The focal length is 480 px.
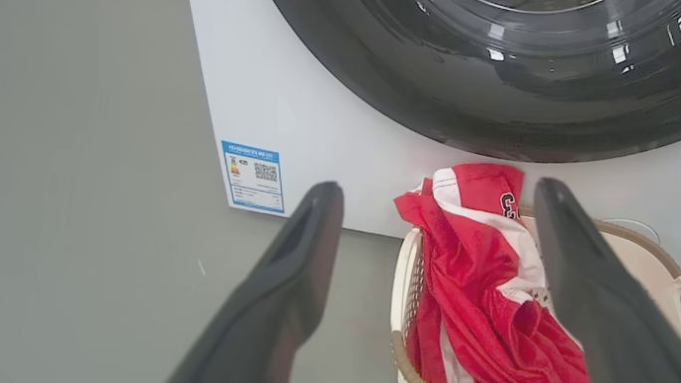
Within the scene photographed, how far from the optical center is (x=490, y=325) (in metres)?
0.483

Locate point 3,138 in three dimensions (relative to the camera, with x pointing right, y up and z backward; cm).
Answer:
(-51.9, 8.5, -84.6)

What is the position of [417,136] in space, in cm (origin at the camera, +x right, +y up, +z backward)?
(8.8, 6.0, -52.7)

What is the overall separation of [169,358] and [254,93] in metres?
0.310

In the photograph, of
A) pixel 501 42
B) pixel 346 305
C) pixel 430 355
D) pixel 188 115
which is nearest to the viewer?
pixel 501 42

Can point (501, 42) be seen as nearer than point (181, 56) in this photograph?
Yes

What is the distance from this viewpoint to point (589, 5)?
1.261 ft

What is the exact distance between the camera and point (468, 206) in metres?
0.504

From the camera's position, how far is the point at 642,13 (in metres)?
0.370

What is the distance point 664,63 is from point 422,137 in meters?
0.254

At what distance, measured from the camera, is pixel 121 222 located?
2.398 ft

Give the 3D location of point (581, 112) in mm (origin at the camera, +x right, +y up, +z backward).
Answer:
(221, 72, -402)

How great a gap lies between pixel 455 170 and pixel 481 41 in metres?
0.142

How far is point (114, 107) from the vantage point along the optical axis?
90.5 cm

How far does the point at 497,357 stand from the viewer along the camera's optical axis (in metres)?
0.452

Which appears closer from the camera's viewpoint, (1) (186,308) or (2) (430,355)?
(2) (430,355)

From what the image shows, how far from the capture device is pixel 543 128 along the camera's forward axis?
16.66 inches

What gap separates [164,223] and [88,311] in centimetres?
14.2

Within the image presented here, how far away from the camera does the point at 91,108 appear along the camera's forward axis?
0.900m

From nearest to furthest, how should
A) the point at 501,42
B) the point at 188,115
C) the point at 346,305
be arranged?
the point at 501,42 < the point at 346,305 < the point at 188,115

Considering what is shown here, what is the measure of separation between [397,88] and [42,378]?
491 millimetres

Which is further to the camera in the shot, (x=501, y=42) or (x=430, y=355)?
(x=430, y=355)

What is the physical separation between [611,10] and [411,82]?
0.634 ft
